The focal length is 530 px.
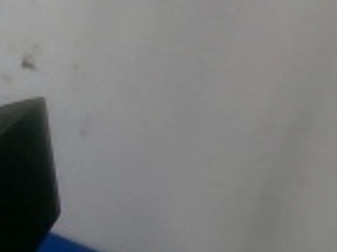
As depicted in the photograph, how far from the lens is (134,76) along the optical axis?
25.1 centimetres

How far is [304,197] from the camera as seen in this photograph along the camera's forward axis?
0.783ft

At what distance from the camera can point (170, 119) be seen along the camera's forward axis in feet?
0.819

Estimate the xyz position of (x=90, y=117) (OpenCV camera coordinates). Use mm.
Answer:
(-36, -4, 260)

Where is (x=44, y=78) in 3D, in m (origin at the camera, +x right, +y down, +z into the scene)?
(-0.059, -0.023, 0.263)

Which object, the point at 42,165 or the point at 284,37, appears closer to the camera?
the point at 42,165

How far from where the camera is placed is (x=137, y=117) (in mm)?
254

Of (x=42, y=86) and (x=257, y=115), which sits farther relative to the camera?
(x=42, y=86)

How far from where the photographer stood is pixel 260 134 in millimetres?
239

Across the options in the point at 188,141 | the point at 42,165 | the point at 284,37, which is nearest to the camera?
the point at 42,165

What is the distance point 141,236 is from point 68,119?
0.067 metres

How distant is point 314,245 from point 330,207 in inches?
0.81

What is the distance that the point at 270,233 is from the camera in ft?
0.807

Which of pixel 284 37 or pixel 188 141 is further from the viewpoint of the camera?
pixel 188 141

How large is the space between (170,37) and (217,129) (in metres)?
0.047

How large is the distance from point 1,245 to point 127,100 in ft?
0.562

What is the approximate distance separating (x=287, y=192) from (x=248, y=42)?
0.234 ft

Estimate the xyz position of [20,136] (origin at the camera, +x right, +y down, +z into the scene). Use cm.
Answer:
(-2.4, 0.2, 9.0)

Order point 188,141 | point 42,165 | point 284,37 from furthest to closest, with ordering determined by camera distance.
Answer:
point 188,141 → point 284,37 → point 42,165

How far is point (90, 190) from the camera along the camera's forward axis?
0.267 metres

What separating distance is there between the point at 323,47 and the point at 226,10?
0.152 ft

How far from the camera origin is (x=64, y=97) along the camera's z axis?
0.263 m

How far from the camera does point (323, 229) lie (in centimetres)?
23.9
